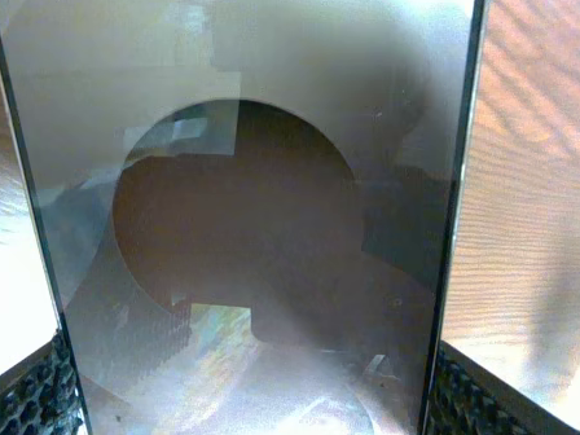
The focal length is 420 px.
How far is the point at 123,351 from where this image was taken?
0.088 m

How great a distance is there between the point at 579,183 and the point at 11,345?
417mm

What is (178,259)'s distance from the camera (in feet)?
0.270

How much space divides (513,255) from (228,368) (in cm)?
30.7

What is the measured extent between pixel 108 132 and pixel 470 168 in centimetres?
23.8

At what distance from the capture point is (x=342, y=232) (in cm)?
8.2

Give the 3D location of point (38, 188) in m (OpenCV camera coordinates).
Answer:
(-0.048, -0.006, 0.076)

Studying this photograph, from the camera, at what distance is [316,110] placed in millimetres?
74

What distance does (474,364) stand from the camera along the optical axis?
8.2cm

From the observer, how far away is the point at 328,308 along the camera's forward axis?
0.285ft

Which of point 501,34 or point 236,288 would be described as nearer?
point 236,288

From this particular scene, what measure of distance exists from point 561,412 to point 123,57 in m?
0.663

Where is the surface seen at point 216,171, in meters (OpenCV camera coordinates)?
(-0.014, -0.008, 0.077)

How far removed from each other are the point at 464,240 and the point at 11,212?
258 mm

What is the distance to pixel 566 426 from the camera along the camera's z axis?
0.207ft

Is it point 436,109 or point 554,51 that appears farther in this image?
point 554,51

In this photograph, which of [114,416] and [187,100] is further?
[114,416]

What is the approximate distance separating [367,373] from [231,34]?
7.3 centimetres

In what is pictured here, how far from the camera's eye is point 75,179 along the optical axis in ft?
0.249

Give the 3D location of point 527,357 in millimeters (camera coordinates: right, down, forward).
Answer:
(230, 137, 423)

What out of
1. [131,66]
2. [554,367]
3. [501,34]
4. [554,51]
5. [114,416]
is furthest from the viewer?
[554,367]

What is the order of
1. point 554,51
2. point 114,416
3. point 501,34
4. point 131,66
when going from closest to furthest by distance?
1. point 131,66
2. point 114,416
3. point 501,34
4. point 554,51

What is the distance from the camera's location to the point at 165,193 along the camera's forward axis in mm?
78
